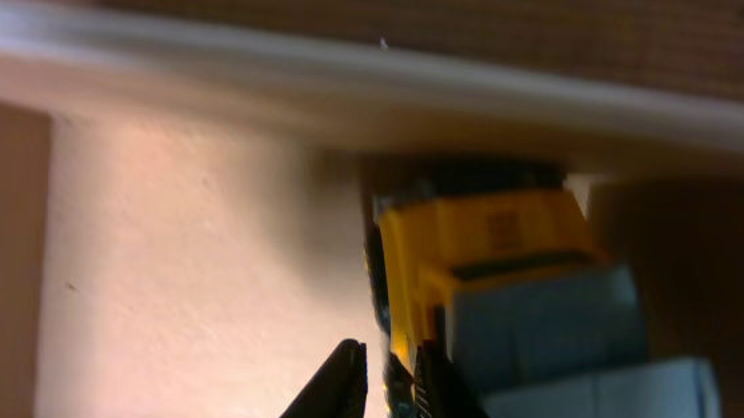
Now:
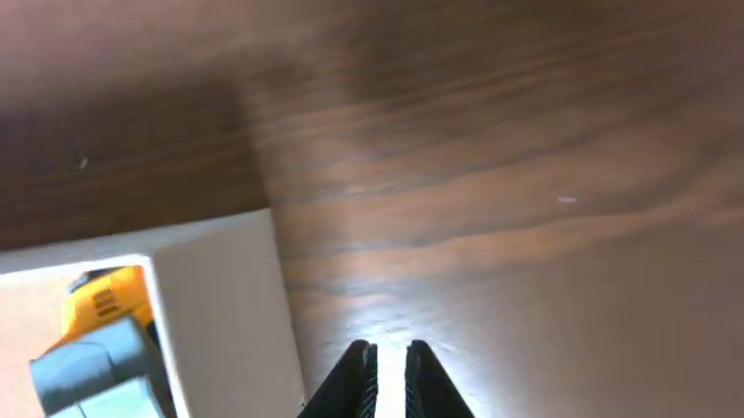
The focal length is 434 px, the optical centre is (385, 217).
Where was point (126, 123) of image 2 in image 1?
[453, 19]
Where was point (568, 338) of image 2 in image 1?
out of view
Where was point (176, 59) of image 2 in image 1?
out of view
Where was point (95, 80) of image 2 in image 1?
out of view
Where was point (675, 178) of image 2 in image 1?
out of view
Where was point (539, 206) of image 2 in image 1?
out of view
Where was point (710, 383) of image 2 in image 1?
out of view
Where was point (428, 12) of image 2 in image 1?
out of view
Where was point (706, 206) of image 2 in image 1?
out of view
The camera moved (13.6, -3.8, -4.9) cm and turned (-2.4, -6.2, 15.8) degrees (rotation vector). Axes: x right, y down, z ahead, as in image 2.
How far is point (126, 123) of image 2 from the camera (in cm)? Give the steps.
In image 1: (453, 19)
Lens distortion: small
With the camera's turn undone = (453, 19) rotated by (2.4, 6.2, -15.8) degrees = (442, -25)
Shift in x = 442 - 126 = 316 px
Pixels from centre = 442 - 385 = 57 px
Depth = (focal length * move right - pixels from centre * move ahead) / shift = (434 * 13.6 - 57 * (-4.9)) / 316 = (5902.4 - (-279.3)) / 316 = 6181.7 / 316 = 19.6 cm
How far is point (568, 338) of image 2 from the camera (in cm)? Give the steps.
In image 1: out of view, so can't triangulate
Depth by eye ≈ 20.1 cm
